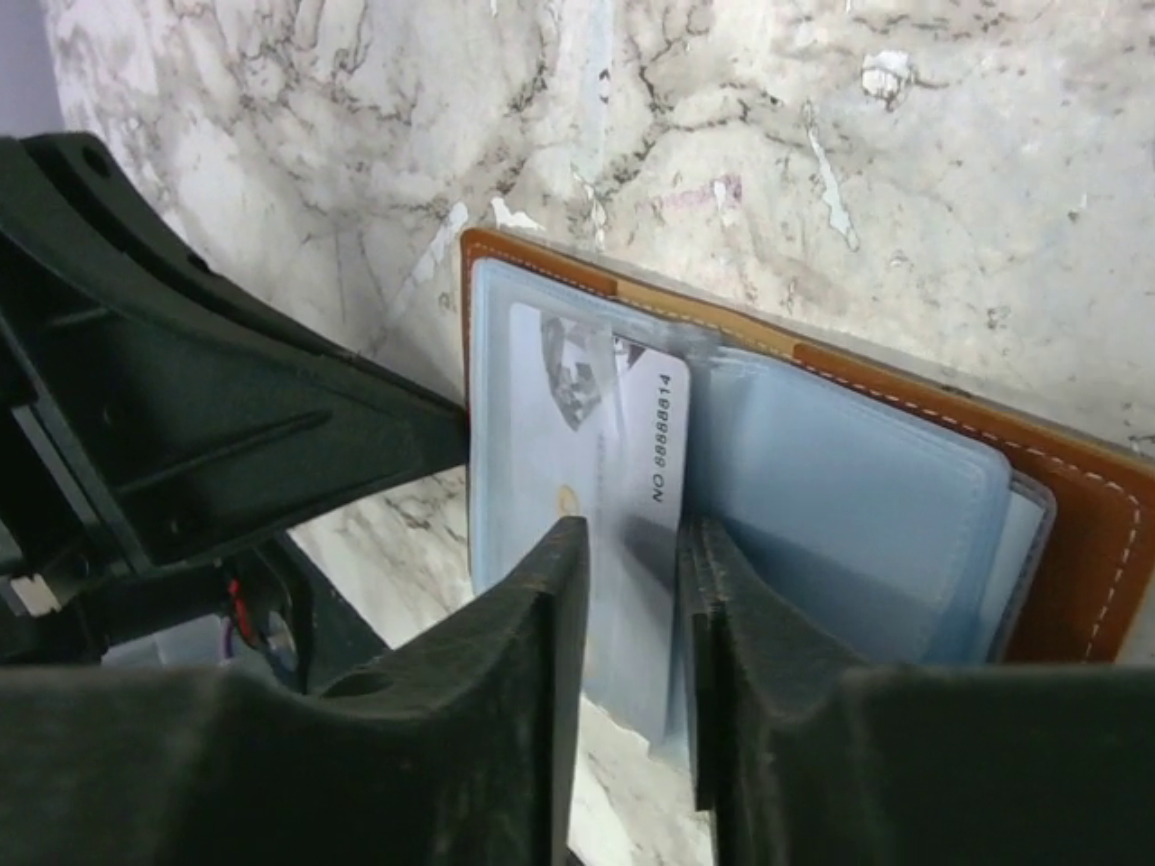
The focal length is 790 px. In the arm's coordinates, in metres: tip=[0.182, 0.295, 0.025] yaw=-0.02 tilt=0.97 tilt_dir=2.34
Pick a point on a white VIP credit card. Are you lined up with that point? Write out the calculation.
White VIP credit card: pixel (596, 386)
Going straight down, the gripper lands at: (648, 530)
Gap right in the image ≈ -0.013 m
Gap up in the image ≈ 0.027 m
Image right, in the arm's axes = (cos(yaw), sin(yaw)) = (cos(-0.02), sin(-0.02)) = (1.000, -0.020)
Image up, in the arm's axes = (-sin(yaw), cos(yaw)) = (0.020, 1.000)
Move = gap right × image right + gap up × image up = -0.013 × (1.000, -0.020) + 0.027 × (0.020, 1.000) = (-0.012, 0.027) m
New position = tip + move = (0.182, 0.295) + (-0.012, 0.027) = (0.170, 0.322) m
Distance to move = √((-0.012)² + 0.027²) = 0.030 m
Lined up (within 0.02 m)? 0.030 ≥ 0.02, so no
